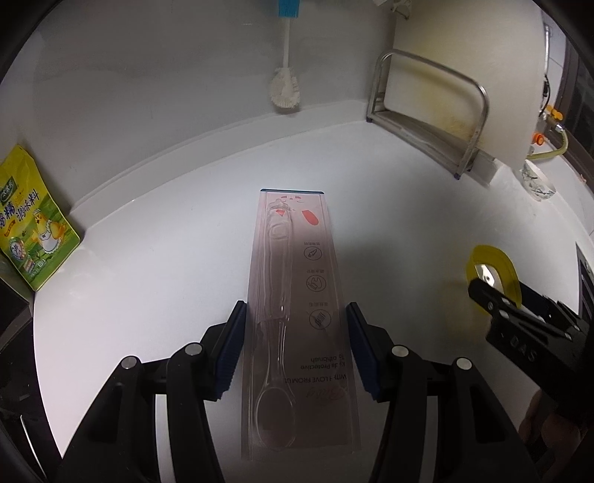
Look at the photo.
Pick the nearer of the spot at pixel (430, 372) and the pale pink printed card located at (301, 316). -> the spot at pixel (430, 372)
I'm trying to figure out if the spot at pixel (260, 128) or the spot at pixel (444, 324) is closer to the camera. Which? -> the spot at pixel (444, 324)
between the spot at pixel (485, 252) and the spot at pixel (466, 105) which is further from camera -> the spot at pixel (466, 105)
Looking at this photo, what's the depth of the spot at pixel (269, 328)? -> 11.9 centimeters
